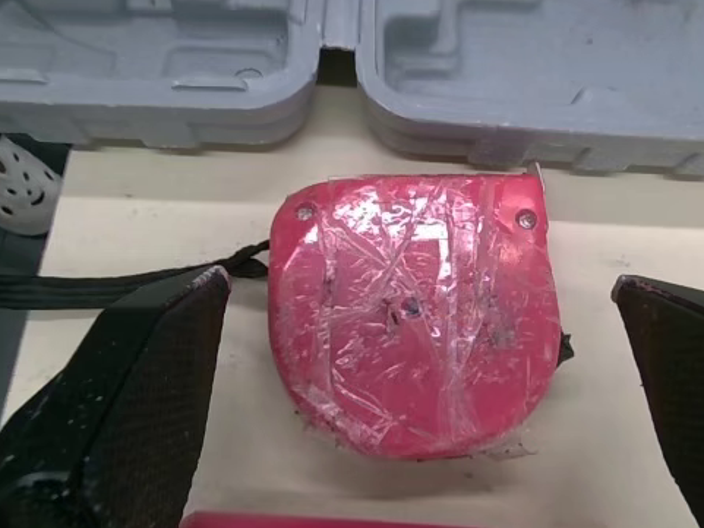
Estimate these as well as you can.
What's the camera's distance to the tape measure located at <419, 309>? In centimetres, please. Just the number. 11.0
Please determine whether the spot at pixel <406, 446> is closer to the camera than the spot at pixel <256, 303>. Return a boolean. True
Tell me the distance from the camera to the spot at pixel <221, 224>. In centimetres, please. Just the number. 13.2
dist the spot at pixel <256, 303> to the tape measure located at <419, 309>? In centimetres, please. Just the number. 3.8
